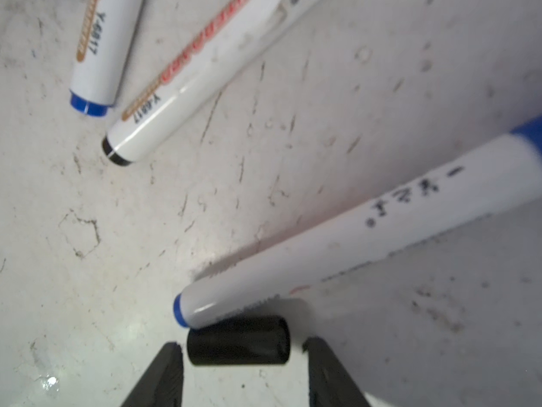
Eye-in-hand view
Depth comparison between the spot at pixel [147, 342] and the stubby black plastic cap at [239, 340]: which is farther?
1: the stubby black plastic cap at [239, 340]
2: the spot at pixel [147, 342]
2
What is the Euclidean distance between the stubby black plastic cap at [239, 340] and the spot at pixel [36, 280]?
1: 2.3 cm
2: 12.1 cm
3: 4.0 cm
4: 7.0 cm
2
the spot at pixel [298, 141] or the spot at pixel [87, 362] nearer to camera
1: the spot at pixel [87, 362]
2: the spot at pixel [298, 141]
2
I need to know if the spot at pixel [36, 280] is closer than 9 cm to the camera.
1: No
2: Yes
1
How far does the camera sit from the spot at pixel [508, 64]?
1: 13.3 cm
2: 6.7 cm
2
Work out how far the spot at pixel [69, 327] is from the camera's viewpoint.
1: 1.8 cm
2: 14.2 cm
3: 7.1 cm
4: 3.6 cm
2
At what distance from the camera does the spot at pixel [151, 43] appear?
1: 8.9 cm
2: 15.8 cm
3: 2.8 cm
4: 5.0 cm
1
